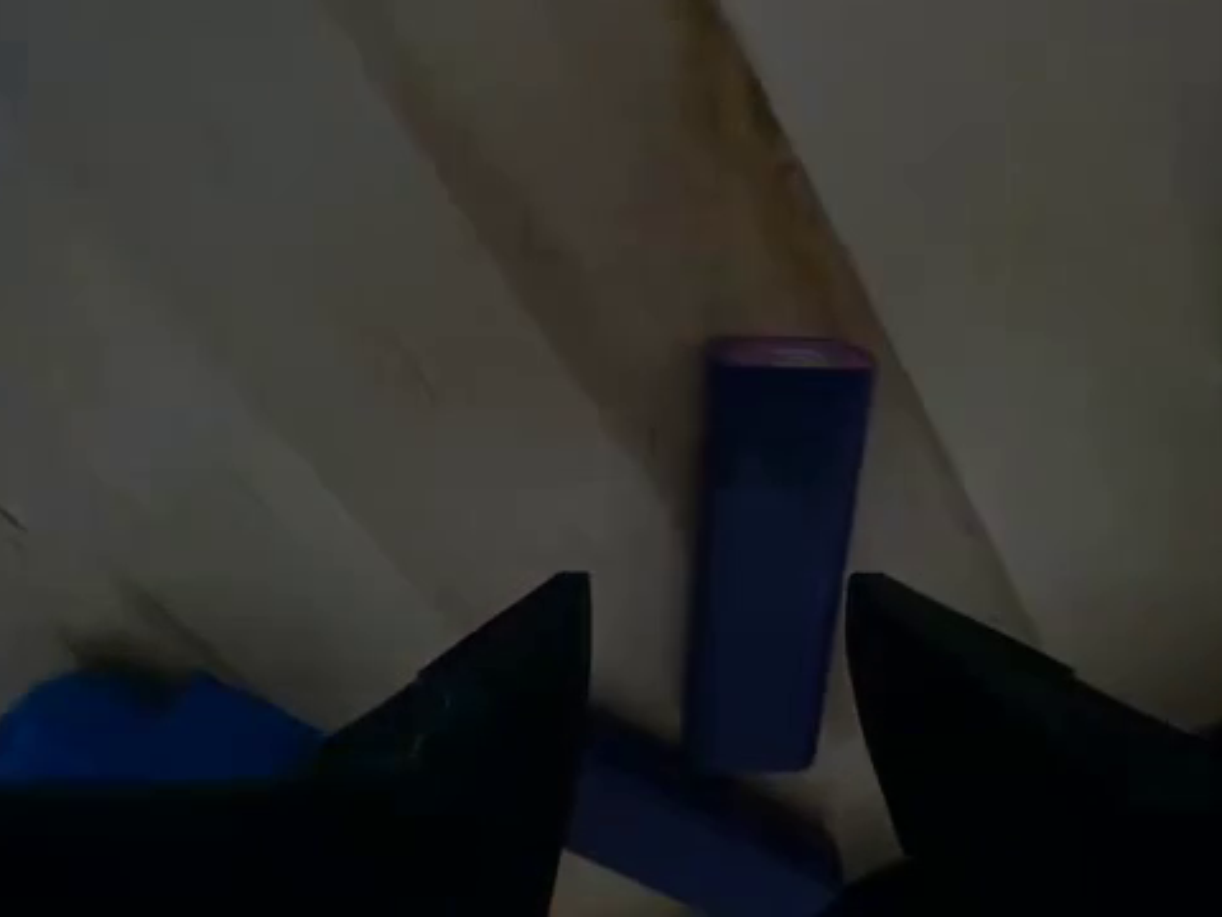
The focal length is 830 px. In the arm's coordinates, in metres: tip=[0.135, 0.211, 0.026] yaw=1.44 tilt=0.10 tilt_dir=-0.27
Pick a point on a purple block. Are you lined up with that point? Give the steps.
Purple block: pixel (772, 546)
Going straight down, the gripper lands at: (715, 518)
Gap right in the image ≈ 0.009 m
Gap up in the image ≈ -0.005 m
Image right, in the arm's axes = (cos(yaw), sin(yaw)) = (cos(1.44), sin(1.44)) = (0.130, 0.991)
Image up, in the arm's axes = (-sin(yaw), cos(yaw)) = (-0.991, 0.130)
Move = gap right · image right + gap up · image up = 0.009 · (0.130, 0.991) + (-0.005) · (-0.991, 0.130) = (0.006, 0.008) m
New position = tip + move = (0.135, 0.211) + (0.006, 0.008) = (0.141, 0.219) m
Distance to move = √(0.006² + 0.008²) = 0.010 m
Lined up (within 0.02 m)? 0.010 < 0.02, so yes
